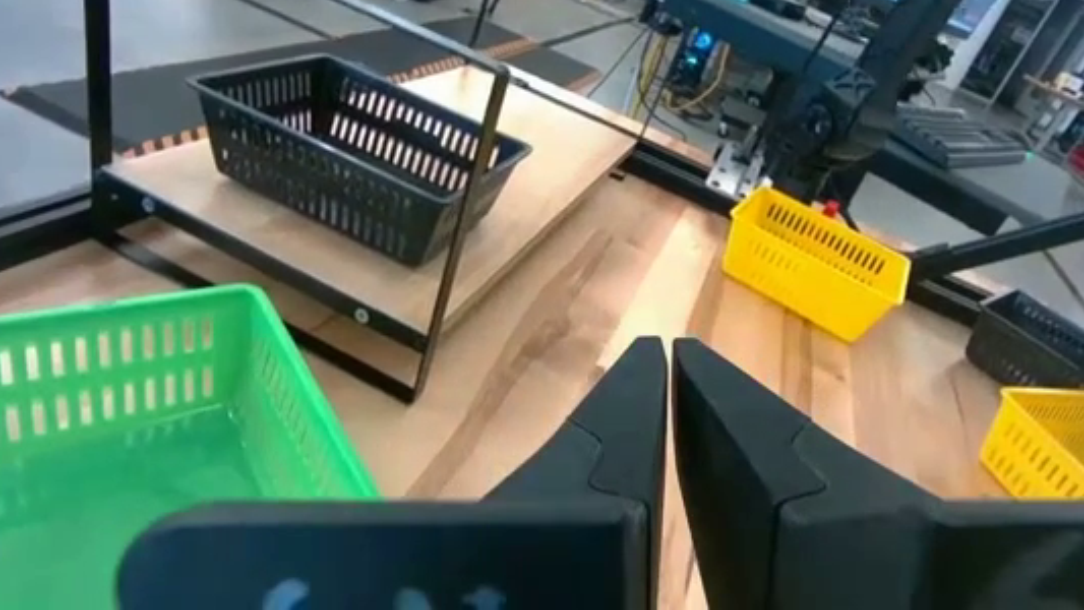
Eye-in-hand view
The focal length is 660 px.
To reach the green basket @ [141, 407] from the image centre, should the gripper move away from or towards the image's right edge?
away from
In the picture, is moving to the green basket @ [141, 407] from the centre a move away from or towards the right edge?
away from
Would you need to add to the yellow basket @ [800, 257]'s x-coordinate to reach the centre's x?
no
